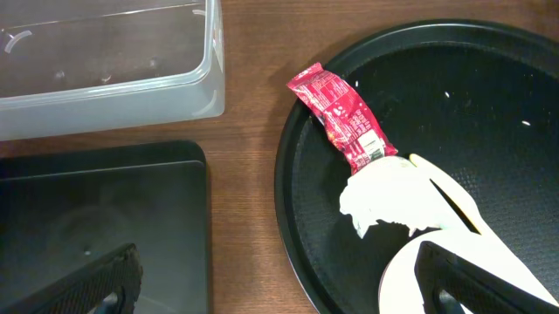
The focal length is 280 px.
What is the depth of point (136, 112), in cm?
27.3
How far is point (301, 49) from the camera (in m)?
0.34
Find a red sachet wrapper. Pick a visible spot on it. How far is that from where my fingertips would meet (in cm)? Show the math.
Where the fingertips would meet: pixel (277, 257), depth ≈ 9.5 cm
Red sachet wrapper: pixel (327, 94), depth ≈ 27.5 cm
Forward = object depth - fingertip depth = 27.5 - 9.5 = 18.0 cm
Right of the fingertips ≈ 4.6 cm
Down from the fingertips ≈ -9.5 cm
Straight-line distance = √(forward² + right² + down²) = √(18.0² + 4.6² + (-9.5)²) = 20.9 cm
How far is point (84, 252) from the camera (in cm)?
27.8
